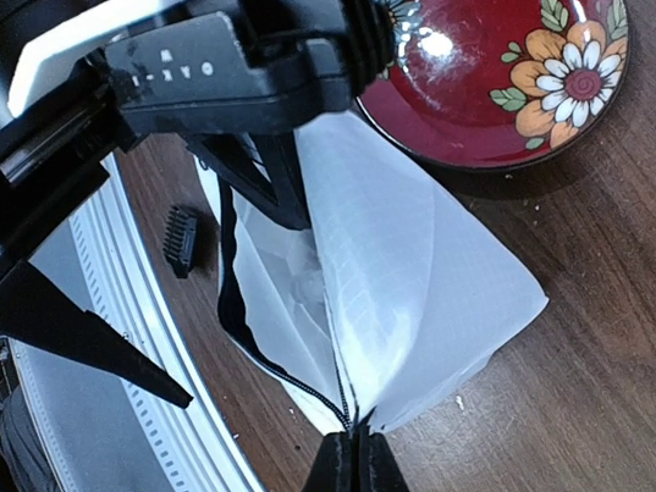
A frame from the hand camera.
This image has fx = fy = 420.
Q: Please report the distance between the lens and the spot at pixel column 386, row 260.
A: 119 mm
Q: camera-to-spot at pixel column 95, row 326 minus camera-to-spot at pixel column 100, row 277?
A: -305 mm
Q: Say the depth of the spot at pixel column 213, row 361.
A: 314 mm
